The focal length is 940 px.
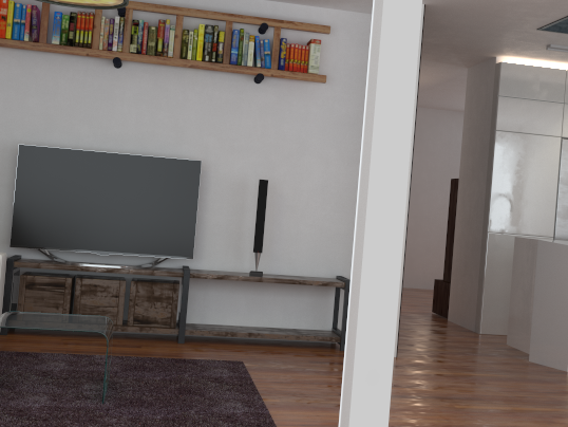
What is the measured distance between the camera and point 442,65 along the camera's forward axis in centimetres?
910

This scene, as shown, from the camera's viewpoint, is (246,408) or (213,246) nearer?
(246,408)

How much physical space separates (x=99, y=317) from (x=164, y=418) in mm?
862

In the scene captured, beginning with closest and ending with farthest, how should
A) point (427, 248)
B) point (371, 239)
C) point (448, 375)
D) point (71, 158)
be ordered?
point (371, 239)
point (448, 375)
point (71, 158)
point (427, 248)

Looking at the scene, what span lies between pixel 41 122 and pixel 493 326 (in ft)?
13.8

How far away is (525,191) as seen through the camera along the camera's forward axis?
8.27 meters

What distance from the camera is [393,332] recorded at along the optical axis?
6.61 ft

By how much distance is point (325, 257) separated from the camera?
23.1ft

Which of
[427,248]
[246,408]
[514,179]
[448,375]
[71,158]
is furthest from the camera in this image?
[427,248]

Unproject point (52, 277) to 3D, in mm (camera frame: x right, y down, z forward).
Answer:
(-1543, 426, 6469)

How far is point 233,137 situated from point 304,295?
128 centimetres

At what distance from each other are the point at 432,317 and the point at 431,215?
3761 mm

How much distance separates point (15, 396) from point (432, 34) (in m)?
4.60

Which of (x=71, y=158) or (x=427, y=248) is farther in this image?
(x=427, y=248)

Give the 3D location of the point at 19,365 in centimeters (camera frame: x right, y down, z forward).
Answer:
(-143, 82, 527)

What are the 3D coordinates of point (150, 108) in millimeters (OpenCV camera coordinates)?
(-957, -760, 6865)

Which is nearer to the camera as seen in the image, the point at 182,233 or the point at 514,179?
the point at 182,233

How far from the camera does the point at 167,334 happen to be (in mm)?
6911

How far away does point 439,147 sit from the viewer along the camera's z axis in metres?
12.9

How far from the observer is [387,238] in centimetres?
201

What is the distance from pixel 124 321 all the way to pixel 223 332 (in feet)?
2.37

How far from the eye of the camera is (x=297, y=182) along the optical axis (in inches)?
276

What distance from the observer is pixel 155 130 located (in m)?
6.87
